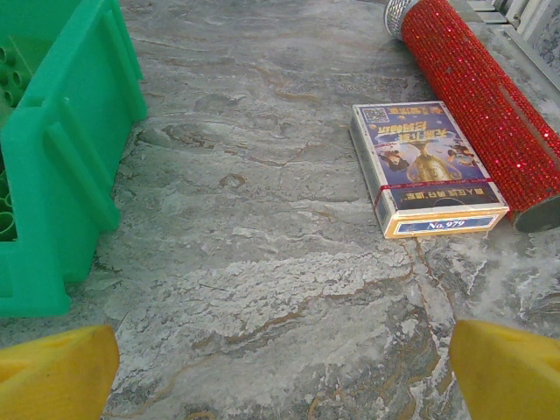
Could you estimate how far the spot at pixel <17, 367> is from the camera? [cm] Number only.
7.0
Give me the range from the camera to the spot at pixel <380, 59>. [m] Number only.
0.283
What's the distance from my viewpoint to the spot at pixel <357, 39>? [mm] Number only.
302
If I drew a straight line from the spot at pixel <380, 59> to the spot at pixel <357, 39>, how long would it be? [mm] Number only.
35
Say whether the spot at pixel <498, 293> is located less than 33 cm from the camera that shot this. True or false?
True.
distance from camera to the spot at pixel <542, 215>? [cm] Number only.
16.4
